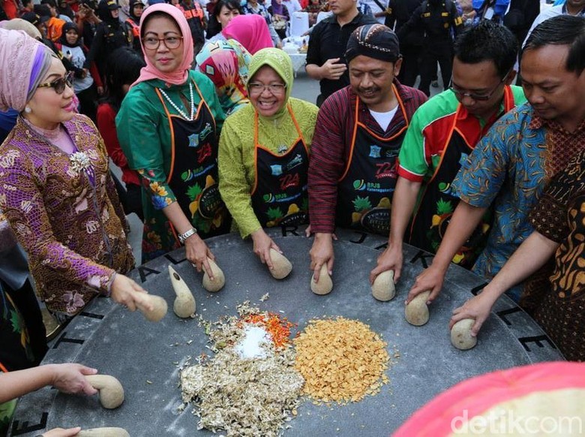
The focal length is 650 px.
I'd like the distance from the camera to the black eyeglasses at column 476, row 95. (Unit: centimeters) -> About 179.0 cm from the camera.
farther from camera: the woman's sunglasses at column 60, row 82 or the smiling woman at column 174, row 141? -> The smiling woman is further.
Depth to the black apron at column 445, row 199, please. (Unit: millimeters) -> The camera is 2042 mm from the black apron at column 445, row 199.
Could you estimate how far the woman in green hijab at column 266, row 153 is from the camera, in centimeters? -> It's roughly 208.7 cm from the lens.
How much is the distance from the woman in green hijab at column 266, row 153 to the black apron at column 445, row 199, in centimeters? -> 58.6 cm or so.
